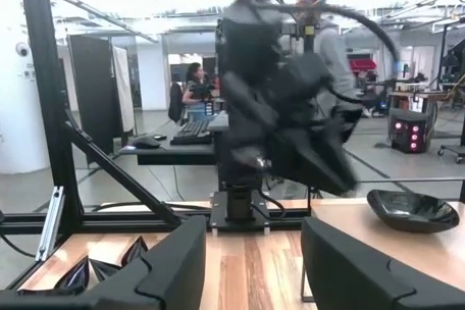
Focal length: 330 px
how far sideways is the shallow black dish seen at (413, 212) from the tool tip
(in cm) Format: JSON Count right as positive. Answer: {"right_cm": 21.5}
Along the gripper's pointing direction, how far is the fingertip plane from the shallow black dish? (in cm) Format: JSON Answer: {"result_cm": 25.3}
